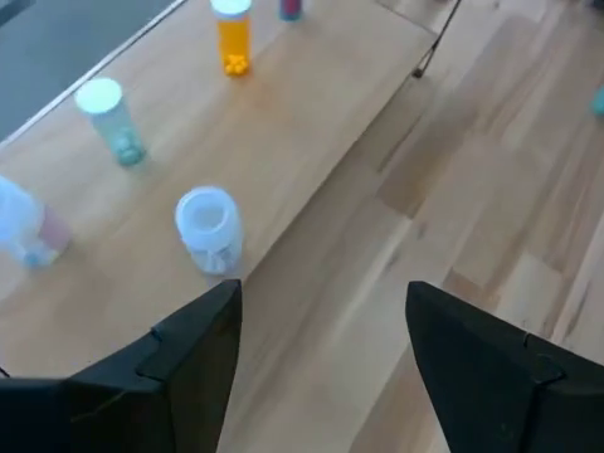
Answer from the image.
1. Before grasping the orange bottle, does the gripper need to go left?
Yes
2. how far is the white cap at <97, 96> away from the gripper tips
Approximately 19.9 centimetres.
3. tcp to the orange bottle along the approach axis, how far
21.6 centimetres more.
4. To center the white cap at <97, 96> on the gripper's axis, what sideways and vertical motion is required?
You'd move 12.4 centimetres to the left and 4.8 centimetres up.
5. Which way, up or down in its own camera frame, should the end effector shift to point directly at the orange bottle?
Shift up.
